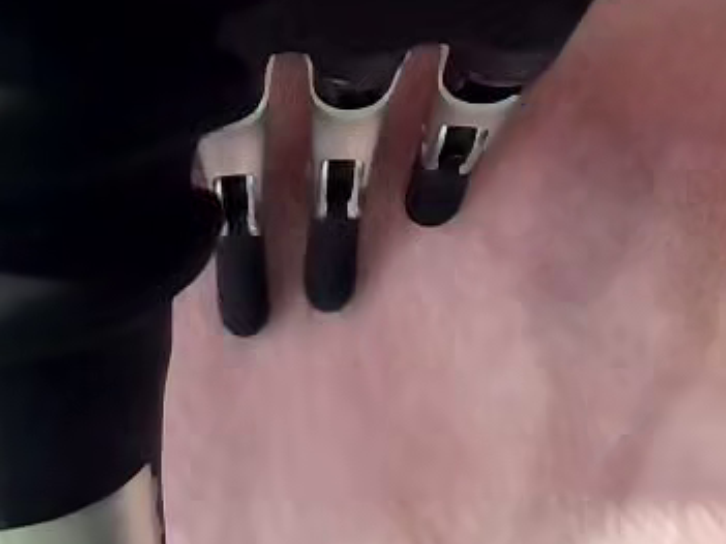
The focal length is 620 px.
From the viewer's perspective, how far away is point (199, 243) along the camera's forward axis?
6.5 cm

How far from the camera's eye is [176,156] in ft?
0.20

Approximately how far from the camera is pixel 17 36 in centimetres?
4.7

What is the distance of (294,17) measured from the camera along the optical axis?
0.254ft

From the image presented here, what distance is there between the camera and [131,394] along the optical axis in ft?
0.21

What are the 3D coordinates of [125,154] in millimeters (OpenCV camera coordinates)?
(-21, -11, 54)

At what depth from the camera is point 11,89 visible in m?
0.05

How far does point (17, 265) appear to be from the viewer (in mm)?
50

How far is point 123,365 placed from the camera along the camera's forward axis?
6.1cm

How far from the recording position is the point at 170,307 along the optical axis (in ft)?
0.22
